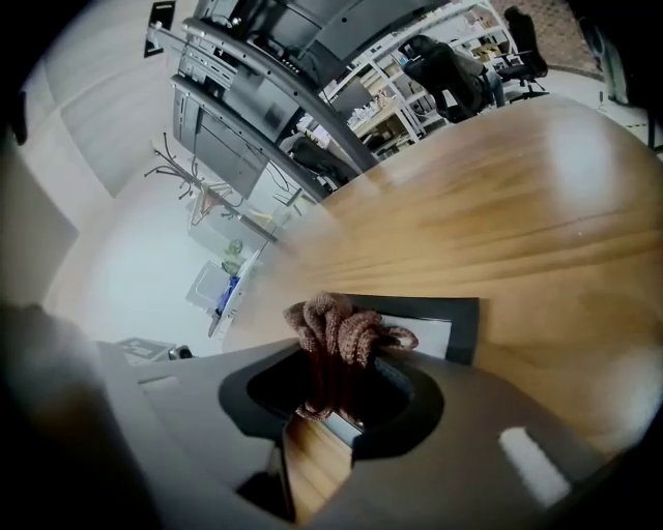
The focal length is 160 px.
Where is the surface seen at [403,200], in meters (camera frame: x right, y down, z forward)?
(0.097, -0.089, 0.196)

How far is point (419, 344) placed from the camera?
9.8cm

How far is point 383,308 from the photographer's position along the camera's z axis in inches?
5.13

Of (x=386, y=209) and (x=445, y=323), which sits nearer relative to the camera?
(x=445, y=323)

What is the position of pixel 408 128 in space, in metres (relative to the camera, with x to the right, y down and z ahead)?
(0.818, -1.475, 1.281)

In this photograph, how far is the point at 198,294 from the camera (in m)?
0.880

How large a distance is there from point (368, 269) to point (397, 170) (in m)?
0.215

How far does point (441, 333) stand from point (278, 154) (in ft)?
1.894

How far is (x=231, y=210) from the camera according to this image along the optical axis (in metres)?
0.863

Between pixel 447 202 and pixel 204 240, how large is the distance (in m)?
2.143

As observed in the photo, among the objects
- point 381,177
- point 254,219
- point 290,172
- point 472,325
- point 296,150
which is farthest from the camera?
point 296,150

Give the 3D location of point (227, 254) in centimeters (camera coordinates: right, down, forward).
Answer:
(-77.5, -8.0, 102.5)

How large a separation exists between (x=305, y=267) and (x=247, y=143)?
0.630 metres

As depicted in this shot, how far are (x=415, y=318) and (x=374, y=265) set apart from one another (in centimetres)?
7.9

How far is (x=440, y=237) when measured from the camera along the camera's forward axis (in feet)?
0.413

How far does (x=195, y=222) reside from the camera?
760mm

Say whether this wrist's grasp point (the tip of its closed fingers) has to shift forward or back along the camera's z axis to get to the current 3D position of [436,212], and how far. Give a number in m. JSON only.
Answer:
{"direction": "forward", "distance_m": 0.036}

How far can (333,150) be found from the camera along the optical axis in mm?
1090

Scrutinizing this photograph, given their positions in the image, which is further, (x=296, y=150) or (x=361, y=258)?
(x=296, y=150)

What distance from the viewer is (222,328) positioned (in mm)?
788

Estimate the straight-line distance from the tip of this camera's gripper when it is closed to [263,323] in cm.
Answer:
27.4

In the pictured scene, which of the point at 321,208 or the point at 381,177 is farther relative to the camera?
the point at 321,208

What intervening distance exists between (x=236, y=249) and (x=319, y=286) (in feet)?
3.495

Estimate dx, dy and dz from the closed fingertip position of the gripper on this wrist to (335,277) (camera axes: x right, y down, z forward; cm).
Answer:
(1.0, -3.5, 10.8)

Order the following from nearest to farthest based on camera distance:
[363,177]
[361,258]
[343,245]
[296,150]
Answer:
[361,258] → [343,245] → [363,177] → [296,150]

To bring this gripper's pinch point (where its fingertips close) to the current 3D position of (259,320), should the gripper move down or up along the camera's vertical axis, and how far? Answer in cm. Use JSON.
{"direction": "down", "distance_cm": 8.3}

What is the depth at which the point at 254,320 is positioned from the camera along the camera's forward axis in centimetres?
38.6
